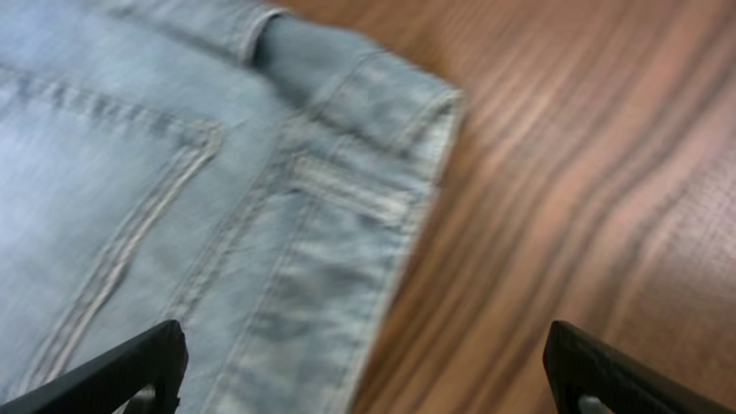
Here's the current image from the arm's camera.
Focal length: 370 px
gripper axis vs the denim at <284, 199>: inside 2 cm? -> No
